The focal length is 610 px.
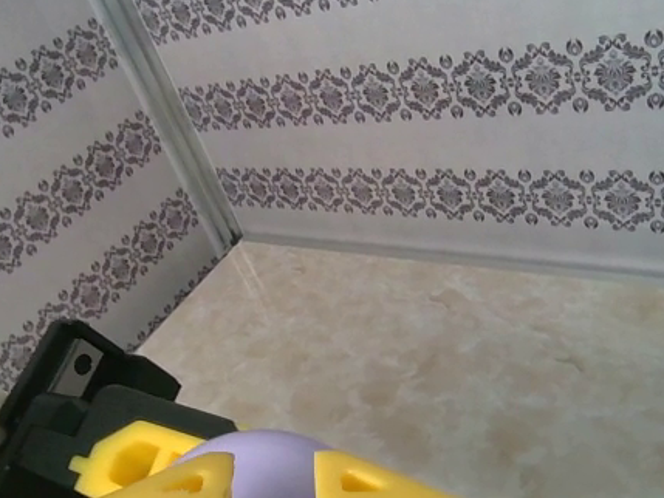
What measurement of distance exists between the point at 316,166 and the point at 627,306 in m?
0.40

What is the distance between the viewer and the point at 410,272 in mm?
744

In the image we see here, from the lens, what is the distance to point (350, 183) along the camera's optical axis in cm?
79.3

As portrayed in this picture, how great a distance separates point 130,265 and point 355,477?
2.702 feet

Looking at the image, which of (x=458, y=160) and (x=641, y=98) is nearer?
(x=641, y=98)

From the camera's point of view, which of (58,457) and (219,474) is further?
(58,457)

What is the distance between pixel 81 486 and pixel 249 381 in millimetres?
555

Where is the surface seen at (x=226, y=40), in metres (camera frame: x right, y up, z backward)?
(-0.131, 0.257, -0.745)

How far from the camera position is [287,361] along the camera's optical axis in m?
0.69

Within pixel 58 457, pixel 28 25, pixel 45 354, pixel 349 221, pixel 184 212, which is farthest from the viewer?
pixel 184 212

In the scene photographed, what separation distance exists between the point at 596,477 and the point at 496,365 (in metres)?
0.14

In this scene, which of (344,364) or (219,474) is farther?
(344,364)

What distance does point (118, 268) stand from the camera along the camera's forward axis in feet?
2.74

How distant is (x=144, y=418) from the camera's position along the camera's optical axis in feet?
0.45

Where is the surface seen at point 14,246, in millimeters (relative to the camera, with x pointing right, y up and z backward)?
(-388, 3, -709)

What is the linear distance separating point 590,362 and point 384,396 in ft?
0.62

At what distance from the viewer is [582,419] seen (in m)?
0.52

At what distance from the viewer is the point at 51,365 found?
162mm

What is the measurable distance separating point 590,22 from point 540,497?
38.8 cm

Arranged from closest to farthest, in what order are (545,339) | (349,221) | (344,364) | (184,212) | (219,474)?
(219,474)
(545,339)
(344,364)
(349,221)
(184,212)

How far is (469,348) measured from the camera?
620 millimetres

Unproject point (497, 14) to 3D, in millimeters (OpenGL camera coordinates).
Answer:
(148, 212, -566)

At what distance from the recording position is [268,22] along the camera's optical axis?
0.70 m
